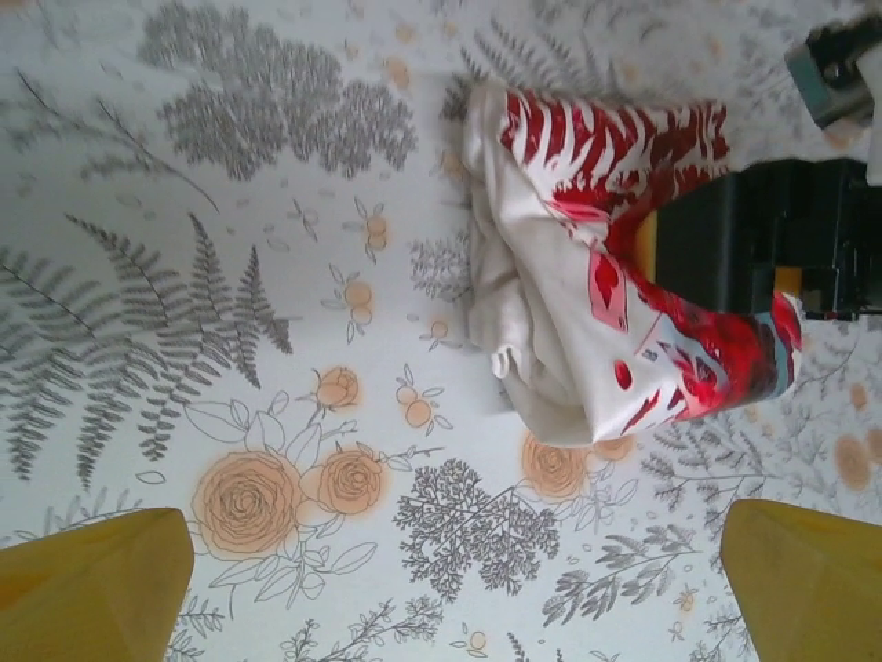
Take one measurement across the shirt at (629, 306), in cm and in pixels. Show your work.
Real span ≈ 16.5 cm
Edge pixels: (578, 101), (659, 424)
Span in the image = √((659 - 578)² + (424 - 101)²) = 333 px
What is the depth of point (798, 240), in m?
0.21
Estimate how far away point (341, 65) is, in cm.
27.4
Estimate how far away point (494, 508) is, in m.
0.25
